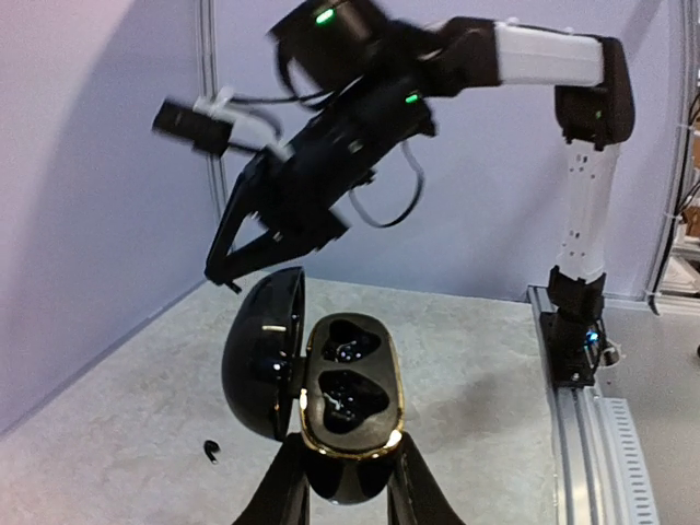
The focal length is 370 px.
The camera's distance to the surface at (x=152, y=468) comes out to 357 millimeters.
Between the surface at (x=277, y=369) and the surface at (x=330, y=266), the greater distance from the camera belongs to the surface at (x=330, y=266).
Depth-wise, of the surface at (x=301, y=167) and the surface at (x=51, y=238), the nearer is the surface at (x=301, y=167).
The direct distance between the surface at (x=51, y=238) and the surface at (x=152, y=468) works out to 391 millimeters.
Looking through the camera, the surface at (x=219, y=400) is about 475 millimeters away.
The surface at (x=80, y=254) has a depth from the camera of 531 millimeters.
